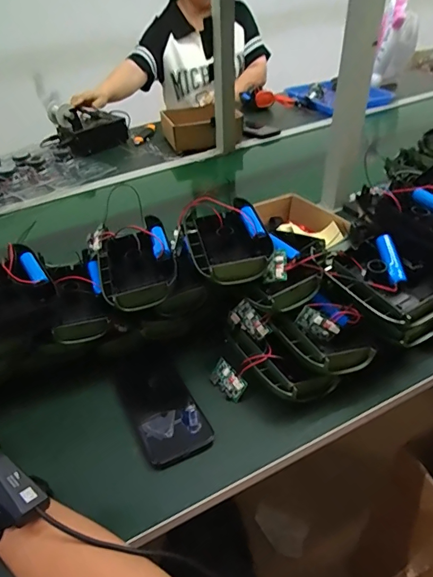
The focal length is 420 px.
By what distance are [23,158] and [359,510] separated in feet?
4.18

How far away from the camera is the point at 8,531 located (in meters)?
0.34

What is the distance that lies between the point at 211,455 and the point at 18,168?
102.5cm

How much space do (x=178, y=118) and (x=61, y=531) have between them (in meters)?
1.19

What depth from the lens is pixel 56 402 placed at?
51.5cm

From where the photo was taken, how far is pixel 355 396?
0.52m

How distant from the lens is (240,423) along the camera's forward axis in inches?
19.28

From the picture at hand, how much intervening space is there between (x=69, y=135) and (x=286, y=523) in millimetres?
1240

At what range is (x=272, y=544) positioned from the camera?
3.458 ft

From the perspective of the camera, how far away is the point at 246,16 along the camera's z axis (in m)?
1.70

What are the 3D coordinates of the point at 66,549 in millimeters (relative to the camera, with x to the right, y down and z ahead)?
(-126, 218, 326)

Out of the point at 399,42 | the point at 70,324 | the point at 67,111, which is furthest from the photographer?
the point at 399,42

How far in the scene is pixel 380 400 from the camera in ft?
1.69

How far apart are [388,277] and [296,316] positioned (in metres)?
0.12

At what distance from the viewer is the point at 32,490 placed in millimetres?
342

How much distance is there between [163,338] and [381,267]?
0.940ft

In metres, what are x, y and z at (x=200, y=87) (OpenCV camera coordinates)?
(-0.069, -0.740, 1.643)

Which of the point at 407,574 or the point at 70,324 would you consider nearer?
the point at 70,324

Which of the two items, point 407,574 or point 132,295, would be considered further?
point 407,574

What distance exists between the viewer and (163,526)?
400mm

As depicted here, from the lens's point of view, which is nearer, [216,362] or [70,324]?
[70,324]

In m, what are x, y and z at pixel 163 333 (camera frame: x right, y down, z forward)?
(-0.075, 0.064, 0.567)

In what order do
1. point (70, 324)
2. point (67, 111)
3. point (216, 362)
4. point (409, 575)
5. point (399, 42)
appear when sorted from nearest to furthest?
1. point (70, 324)
2. point (216, 362)
3. point (409, 575)
4. point (67, 111)
5. point (399, 42)
